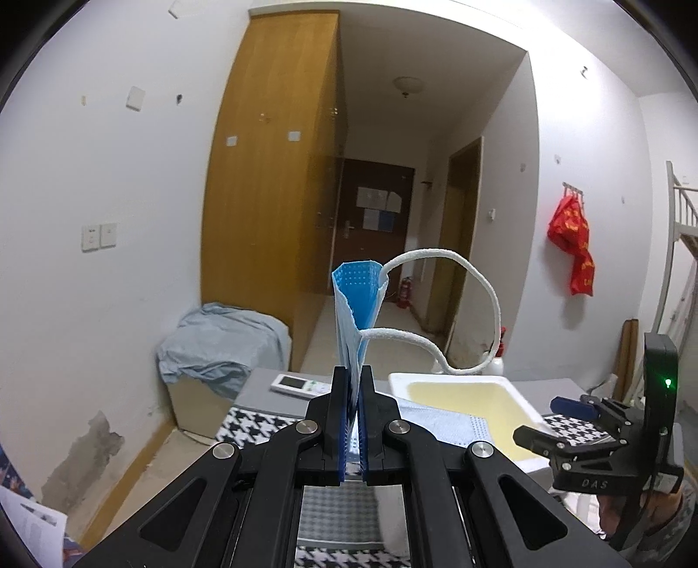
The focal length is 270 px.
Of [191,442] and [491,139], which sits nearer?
[191,442]

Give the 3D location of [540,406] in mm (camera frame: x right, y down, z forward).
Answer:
(459, 249, 499)

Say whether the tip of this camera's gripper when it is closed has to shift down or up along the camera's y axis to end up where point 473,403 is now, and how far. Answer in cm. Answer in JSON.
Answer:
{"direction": "down", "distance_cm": 9.8}

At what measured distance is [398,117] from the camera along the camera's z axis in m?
2.825

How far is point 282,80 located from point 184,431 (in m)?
1.990

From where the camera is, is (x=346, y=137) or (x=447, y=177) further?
(x=346, y=137)

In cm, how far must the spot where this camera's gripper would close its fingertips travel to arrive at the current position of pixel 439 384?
22.2

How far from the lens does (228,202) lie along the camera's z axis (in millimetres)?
1285

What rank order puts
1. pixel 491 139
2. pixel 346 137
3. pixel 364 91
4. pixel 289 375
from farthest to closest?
1. pixel 346 137
2. pixel 364 91
3. pixel 491 139
4. pixel 289 375

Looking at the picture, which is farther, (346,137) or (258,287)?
(346,137)

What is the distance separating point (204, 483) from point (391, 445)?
5.7cm

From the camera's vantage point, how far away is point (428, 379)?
0.315m

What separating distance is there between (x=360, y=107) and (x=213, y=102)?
224.5 centimetres

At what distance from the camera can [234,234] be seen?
1337 millimetres

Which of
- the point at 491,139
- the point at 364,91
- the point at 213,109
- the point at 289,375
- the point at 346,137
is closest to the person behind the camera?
the point at 289,375

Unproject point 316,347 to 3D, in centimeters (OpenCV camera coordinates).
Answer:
(-30.5, 38.8, 238.1)

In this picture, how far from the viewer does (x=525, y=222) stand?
1282 millimetres

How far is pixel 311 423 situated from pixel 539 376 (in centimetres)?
195.1

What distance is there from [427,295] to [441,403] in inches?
113.20

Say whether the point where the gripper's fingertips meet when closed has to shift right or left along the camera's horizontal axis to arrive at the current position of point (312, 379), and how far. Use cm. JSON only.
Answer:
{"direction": "left", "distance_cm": 8.4}

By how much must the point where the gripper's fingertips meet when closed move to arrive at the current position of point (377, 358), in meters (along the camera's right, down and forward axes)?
(0.237, 0.444, 2.229)

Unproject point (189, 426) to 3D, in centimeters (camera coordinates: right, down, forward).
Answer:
(-83.3, 63.0, 110.0)

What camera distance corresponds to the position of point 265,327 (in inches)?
52.27

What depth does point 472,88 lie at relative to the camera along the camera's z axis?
1.640 m

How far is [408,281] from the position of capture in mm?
3847

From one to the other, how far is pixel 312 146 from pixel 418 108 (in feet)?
6.777

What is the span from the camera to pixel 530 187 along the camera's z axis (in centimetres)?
121.2
